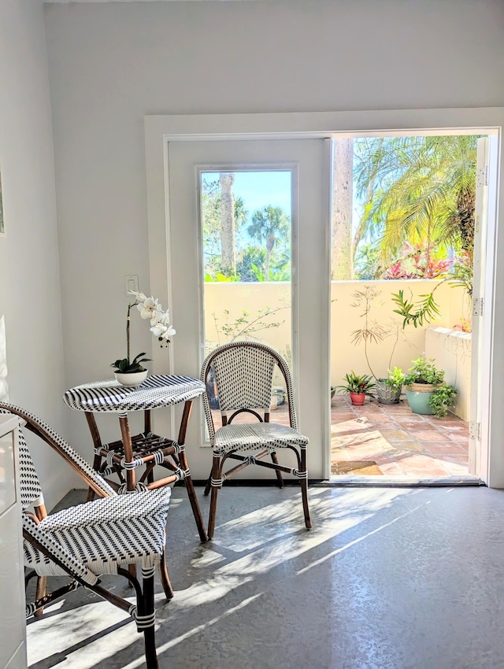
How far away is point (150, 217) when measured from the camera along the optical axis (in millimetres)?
2857

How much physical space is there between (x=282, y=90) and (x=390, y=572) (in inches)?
94.7

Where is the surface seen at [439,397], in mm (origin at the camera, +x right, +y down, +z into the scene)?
(1702, 577, 4750)

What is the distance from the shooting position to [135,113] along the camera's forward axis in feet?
9.26

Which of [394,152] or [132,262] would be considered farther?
[394,152]

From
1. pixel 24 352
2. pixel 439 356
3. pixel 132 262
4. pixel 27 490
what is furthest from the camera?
pixel 439 356

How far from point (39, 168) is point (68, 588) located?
6.67 ft

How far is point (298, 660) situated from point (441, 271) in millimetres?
4810

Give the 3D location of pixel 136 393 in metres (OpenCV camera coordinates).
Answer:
(-0.52, 0.27, 2.34)

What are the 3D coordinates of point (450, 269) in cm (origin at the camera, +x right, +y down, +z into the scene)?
(219, -72, 577)

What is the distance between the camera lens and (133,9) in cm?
276

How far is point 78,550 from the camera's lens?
1497mm

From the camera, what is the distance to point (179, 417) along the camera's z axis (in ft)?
9.93

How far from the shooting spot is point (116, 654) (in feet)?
5.51

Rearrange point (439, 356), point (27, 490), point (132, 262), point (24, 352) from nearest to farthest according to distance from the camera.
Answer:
point (27, 490)
point (24, 352)
point (132, 262)
point (439, 356)

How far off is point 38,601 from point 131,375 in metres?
1.06

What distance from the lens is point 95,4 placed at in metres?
2.76

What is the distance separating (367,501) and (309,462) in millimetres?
411

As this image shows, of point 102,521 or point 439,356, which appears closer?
point 102,521

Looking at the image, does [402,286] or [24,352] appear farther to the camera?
[402,286]

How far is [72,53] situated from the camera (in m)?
2.79

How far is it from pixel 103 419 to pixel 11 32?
1994mm

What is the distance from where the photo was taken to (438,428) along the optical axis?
14.3 ft
